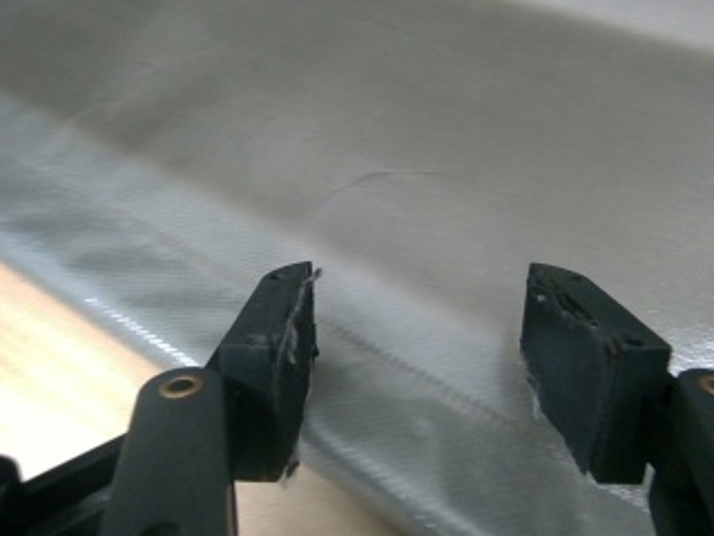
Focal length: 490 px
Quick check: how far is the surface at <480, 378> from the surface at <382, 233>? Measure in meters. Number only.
0.050
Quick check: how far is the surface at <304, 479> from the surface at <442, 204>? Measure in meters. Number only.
0.080
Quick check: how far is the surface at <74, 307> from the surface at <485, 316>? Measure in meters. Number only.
0.108
